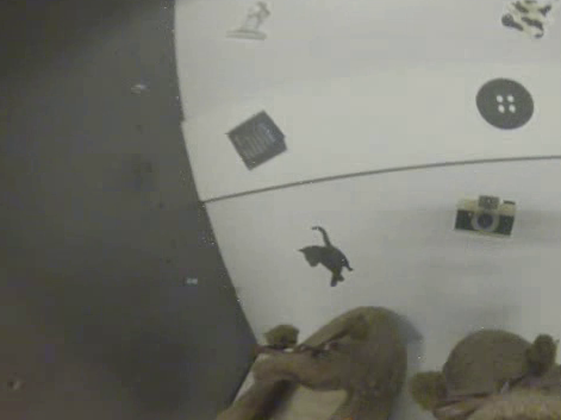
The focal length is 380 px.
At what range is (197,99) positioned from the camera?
0.288 m

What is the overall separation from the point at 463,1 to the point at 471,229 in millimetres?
195

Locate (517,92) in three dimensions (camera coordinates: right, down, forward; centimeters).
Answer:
(14.8, -10.1, 21.4)

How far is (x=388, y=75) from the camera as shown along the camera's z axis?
0.783ft

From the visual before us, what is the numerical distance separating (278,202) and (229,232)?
0.174ft

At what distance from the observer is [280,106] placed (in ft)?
0.878

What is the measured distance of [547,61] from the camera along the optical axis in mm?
201

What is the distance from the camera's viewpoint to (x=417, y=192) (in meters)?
0.254

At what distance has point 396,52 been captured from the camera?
233 millimetres

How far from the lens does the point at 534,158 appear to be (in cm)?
22.2

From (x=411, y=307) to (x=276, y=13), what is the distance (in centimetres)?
28.6

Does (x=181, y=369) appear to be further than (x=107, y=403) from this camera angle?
Yes

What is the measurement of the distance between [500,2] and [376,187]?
183 millimetres

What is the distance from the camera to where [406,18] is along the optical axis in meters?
0.224

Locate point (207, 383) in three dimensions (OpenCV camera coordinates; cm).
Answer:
(-6.5, 14.2, 26.1)

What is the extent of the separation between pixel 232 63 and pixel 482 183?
0.211 metres

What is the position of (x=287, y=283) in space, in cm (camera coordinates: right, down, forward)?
(0.5, 6.8, 31.1)

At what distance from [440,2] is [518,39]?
0.062 metres

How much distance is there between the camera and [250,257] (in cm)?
31.5

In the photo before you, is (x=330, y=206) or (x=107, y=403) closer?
(x=107, y=403)
